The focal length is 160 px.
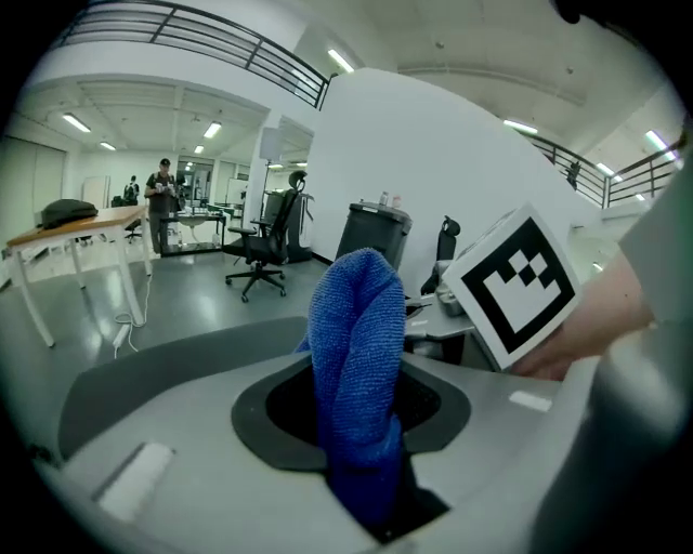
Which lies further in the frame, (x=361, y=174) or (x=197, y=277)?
(x=361, y=174)

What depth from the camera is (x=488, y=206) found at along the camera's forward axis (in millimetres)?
1382

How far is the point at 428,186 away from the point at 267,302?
2161 mm

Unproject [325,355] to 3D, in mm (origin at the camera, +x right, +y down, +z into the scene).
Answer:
(-11, 39, 71)

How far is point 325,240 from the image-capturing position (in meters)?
2.650

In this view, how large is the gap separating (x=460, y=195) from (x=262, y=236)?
7.484 ft

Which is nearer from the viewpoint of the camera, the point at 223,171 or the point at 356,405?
the point at 356,405

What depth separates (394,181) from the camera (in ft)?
6.257

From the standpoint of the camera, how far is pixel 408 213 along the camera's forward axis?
6.210 feet

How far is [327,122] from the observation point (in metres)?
2.291

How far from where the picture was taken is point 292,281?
1926 mm

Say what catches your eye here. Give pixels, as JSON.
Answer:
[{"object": "cloth", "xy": [355, 346]}]

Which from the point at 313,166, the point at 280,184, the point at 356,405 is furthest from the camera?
the point at 280,184

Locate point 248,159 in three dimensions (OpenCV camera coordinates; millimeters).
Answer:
(-3615, -4060, 4626)

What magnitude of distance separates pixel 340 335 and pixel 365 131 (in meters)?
2.842

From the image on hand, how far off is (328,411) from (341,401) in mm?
11

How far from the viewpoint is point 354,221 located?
143.6cm

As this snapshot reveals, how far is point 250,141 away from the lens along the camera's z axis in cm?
329.2
